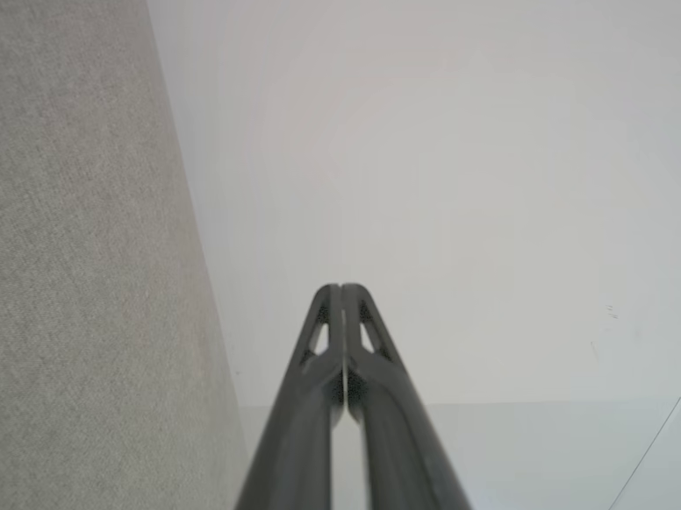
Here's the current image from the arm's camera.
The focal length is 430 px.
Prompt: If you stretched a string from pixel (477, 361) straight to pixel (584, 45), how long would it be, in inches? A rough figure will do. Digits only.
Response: 20

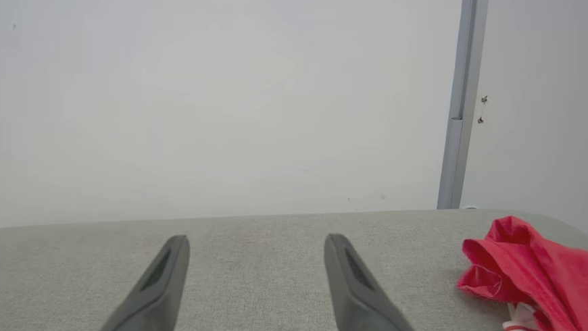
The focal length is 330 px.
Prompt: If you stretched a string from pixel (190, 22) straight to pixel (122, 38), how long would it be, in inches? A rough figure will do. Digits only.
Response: 5

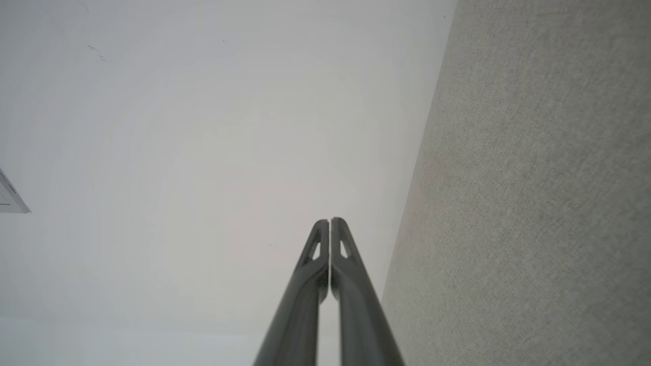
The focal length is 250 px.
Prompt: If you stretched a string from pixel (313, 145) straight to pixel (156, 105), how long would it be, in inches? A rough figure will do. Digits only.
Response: 13

